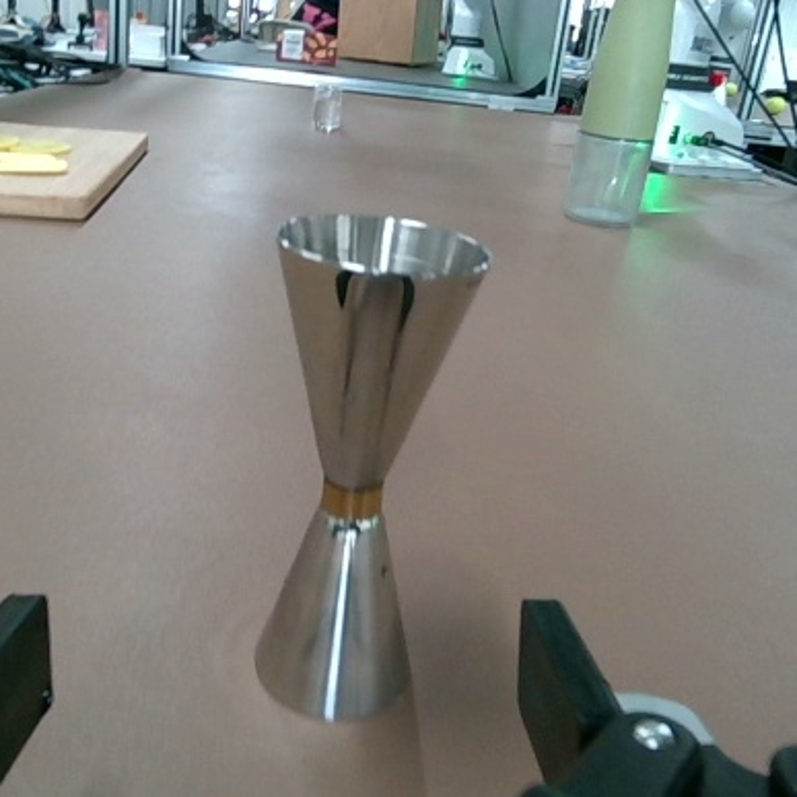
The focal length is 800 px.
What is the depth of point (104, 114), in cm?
113.4
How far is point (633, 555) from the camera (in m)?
0.27
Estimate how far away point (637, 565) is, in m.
0.27
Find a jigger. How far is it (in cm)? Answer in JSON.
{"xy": [379, 287], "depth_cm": 15.5}
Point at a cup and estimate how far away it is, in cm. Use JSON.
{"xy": [324, 91], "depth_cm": 124.8}
